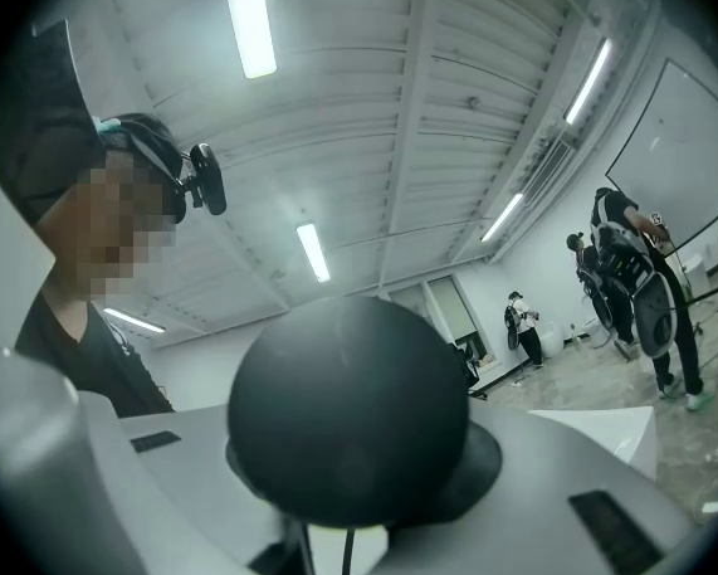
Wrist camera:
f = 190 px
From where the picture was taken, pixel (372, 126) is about 4.4 ft away.
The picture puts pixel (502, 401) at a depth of 6.8 ft.
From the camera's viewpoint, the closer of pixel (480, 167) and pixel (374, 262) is pixel (480, 167).
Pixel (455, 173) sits 6.5 ft from the camera.
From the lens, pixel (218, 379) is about 10.0 ft away.
